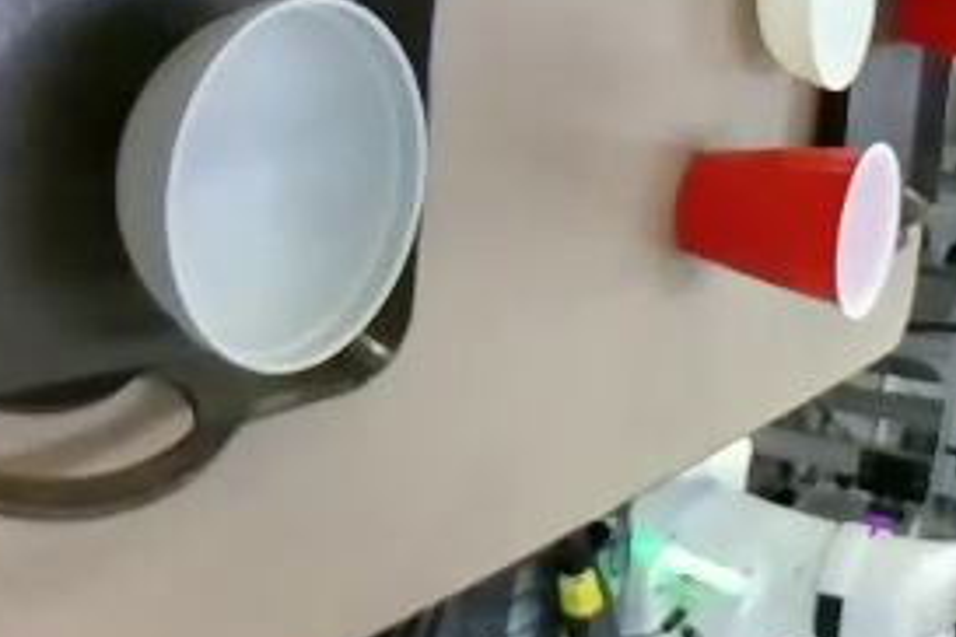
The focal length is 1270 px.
Prompt: What's the minimum gripper opening that fits around the red cup located at (786, 218)? A rough figure will do.
Response: 75 mm.

Prompt: how far the white bowl located at (271, 155) from the red cup located at (786, 218)
A rough figure will do.
Response: 346 mm.

Prompt: How long is the red cup located at (786, 218) at its longest point? A rough figure will do.
Response: 128 mm.

